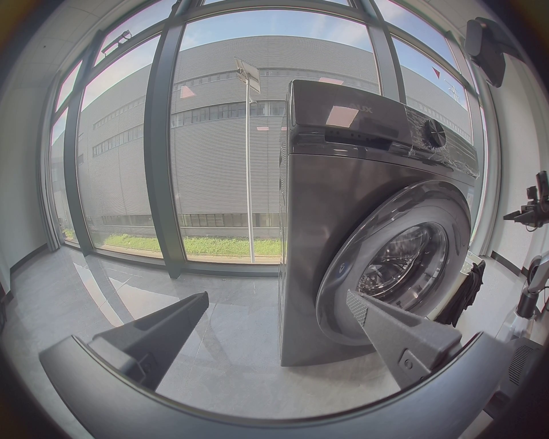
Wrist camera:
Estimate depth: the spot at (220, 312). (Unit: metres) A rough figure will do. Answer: 0.66 m.
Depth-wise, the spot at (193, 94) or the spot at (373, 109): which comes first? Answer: The spot at (373, 109).
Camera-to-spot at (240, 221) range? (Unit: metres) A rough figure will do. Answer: 0.89 m.
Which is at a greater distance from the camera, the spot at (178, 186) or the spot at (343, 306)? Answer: The spot at (178, 186).
